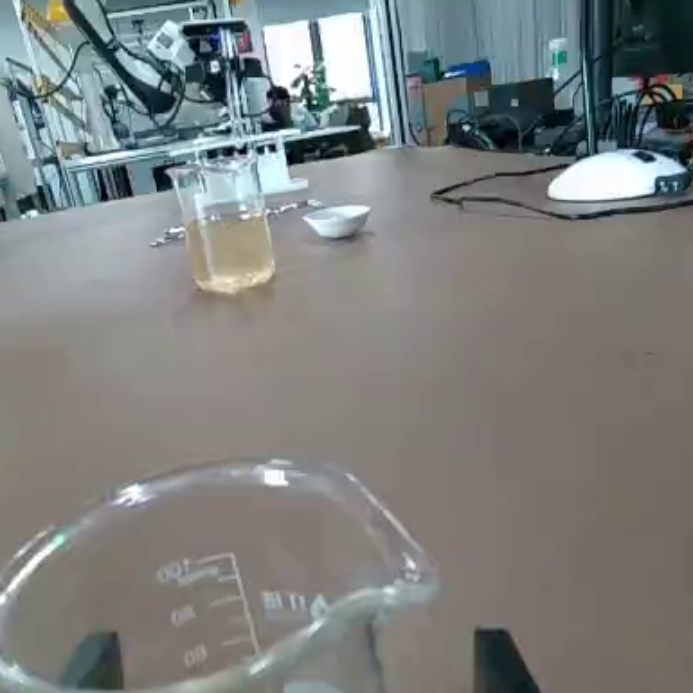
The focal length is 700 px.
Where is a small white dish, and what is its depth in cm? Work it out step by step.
Location: (342, 222)
Edges: (306, 222), (366, 222)
Span in pixels = 366 - 306 = 60 px
Real span: about 6.0 cm
Depth = focal length * real span / span in pixels = 700 * 6.0 / 60 = 70.0 cm
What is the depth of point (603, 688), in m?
0.156
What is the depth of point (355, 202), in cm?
95.1
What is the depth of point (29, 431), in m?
0.357
